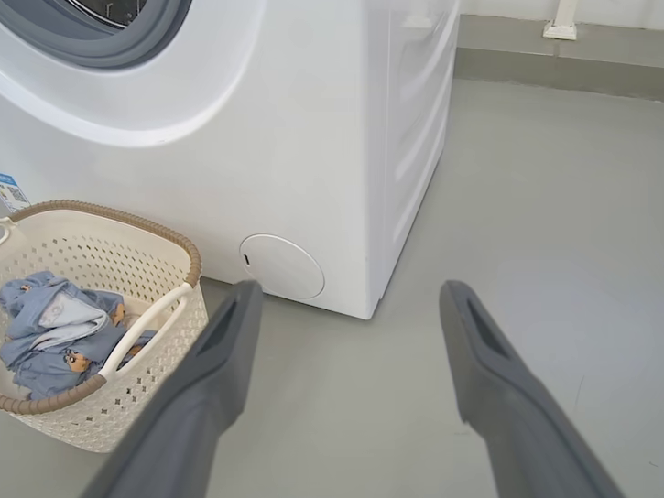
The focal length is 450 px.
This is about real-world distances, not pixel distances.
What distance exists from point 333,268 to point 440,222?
25.8 cm

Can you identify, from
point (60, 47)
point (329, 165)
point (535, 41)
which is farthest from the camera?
point (535, 41)

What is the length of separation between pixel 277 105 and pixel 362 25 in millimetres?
99

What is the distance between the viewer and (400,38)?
0.362 meters

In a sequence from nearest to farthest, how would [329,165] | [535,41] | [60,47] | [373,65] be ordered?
[373,65], [329,165], [60,47], [535,41]

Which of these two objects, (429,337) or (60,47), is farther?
(429,337)

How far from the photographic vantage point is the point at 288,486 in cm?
42.9

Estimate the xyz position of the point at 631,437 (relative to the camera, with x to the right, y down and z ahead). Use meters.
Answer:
(0.287, 0.181, 0.438)

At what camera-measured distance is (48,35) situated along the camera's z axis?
429mm

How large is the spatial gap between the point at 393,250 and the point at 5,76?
482 mm

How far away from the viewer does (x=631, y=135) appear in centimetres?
81.6

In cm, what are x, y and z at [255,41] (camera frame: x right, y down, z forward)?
(-5.7, -15.3, 32.6)

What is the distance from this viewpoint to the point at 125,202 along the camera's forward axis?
54.4cm

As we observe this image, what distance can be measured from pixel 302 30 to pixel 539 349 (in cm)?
42.1

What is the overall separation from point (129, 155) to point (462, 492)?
18.18 inches

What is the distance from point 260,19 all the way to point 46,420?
1.147 feet

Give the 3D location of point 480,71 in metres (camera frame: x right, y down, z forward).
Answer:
(0.339, -0.406, 1.011)

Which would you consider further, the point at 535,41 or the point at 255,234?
the point at 535,41

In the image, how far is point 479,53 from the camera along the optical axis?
98.9cm

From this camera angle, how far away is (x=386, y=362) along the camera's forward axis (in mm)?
514

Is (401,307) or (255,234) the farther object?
(401,307)

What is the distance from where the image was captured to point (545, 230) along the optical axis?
651 millimetres

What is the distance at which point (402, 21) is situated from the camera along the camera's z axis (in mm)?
356
